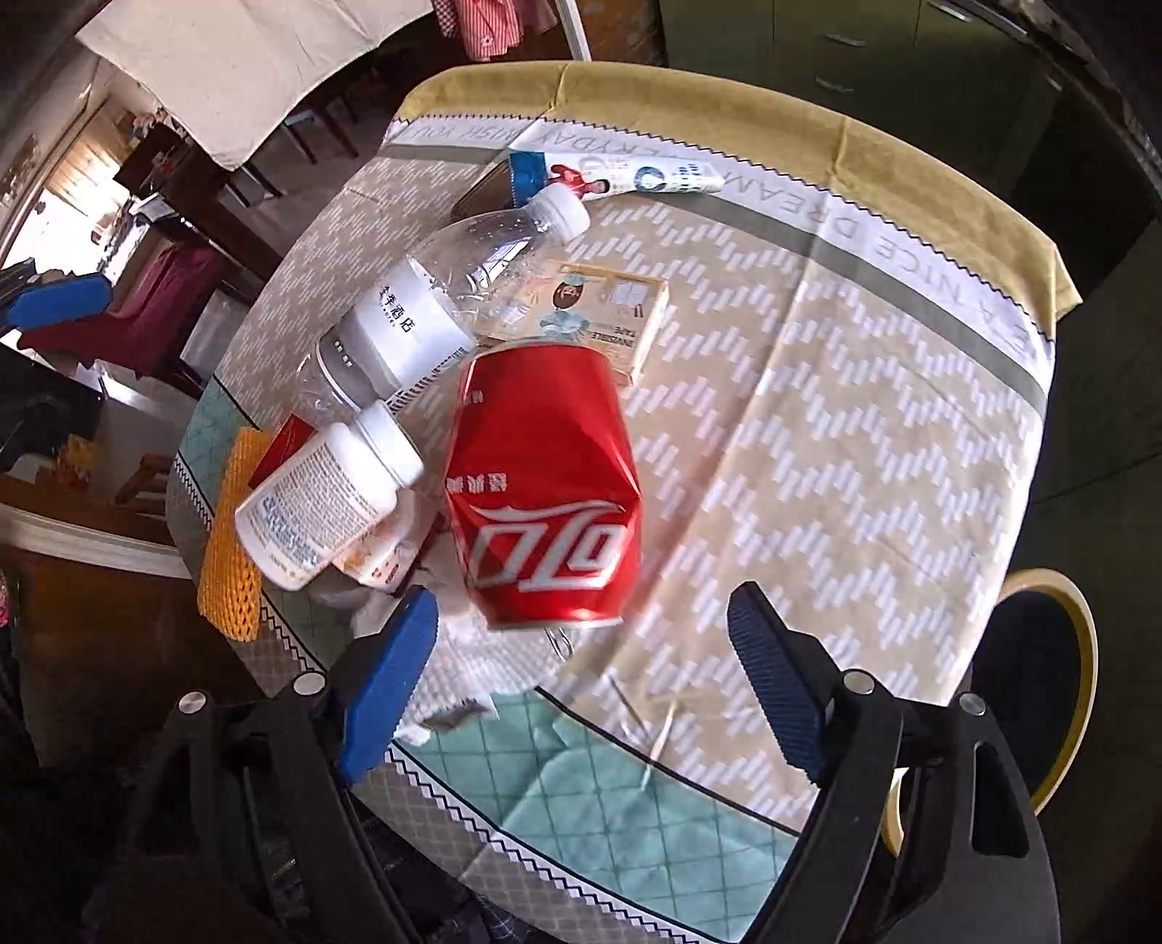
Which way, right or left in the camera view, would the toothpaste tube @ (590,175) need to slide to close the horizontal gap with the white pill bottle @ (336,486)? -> left
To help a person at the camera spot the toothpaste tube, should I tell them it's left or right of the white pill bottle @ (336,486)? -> right
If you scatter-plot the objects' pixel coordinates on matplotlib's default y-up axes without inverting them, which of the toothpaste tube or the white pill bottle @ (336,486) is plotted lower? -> the toothpaste tube
